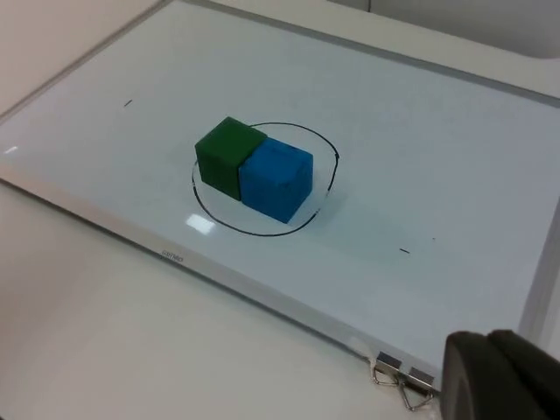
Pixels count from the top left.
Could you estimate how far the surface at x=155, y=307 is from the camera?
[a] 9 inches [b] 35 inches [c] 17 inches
c
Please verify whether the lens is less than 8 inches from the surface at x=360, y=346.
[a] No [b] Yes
a
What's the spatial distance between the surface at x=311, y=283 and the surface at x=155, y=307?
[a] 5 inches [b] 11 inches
a
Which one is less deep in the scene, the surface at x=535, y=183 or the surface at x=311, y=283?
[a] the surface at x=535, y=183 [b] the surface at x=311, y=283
b
